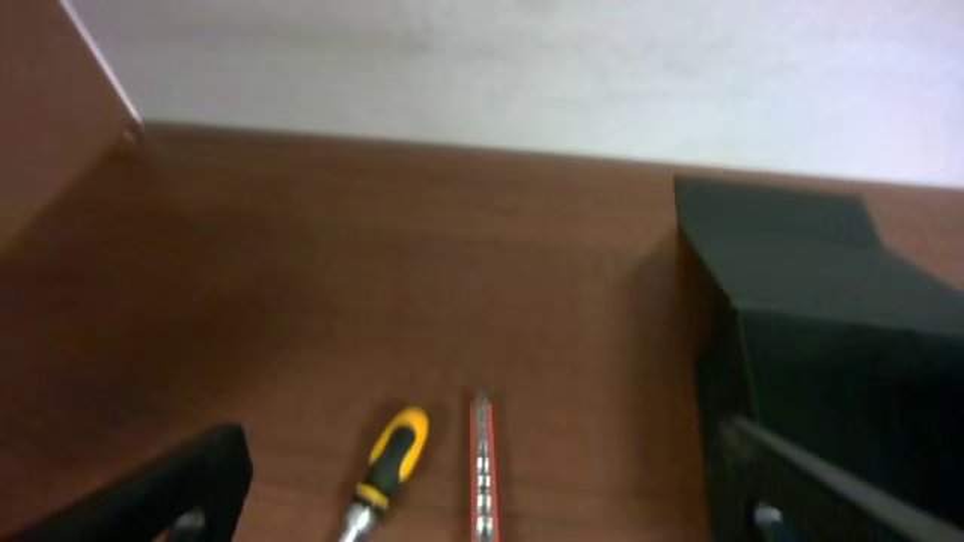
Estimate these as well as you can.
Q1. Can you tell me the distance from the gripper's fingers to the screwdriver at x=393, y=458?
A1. 259 mm

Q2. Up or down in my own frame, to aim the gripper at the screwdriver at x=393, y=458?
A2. down

